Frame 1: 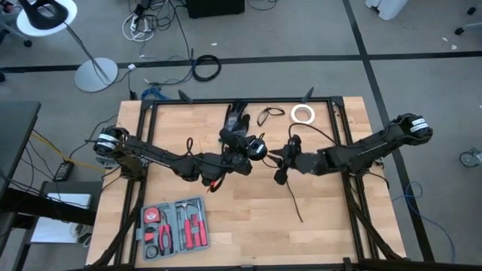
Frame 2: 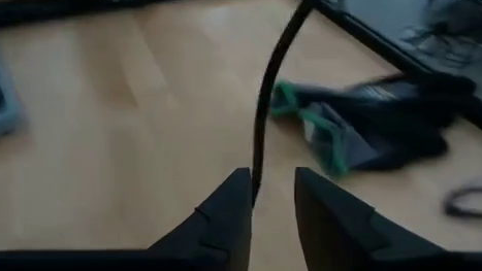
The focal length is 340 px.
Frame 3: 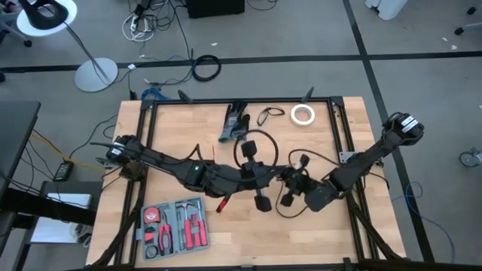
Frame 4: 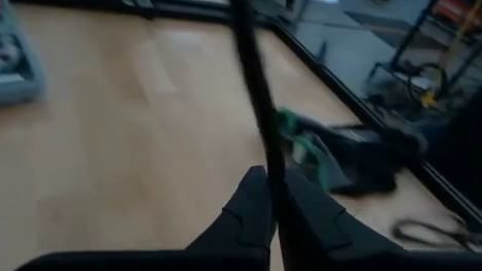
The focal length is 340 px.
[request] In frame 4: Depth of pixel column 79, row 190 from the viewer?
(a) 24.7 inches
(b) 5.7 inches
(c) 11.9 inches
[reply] (c)
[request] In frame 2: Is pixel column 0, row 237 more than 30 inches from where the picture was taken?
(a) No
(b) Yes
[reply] (a)
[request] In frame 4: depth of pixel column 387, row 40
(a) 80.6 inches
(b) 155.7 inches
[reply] (b)
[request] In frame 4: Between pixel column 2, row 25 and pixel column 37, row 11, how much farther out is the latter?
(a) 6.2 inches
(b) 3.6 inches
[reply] (b)
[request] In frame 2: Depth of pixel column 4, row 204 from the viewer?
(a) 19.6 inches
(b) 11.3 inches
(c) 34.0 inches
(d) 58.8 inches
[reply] (b)
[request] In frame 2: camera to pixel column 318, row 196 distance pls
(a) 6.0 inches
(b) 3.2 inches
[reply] (b)
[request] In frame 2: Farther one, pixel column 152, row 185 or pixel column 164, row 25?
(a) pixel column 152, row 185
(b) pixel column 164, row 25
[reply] (b)
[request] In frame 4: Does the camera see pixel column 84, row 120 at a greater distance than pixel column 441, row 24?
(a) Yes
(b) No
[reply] (b)
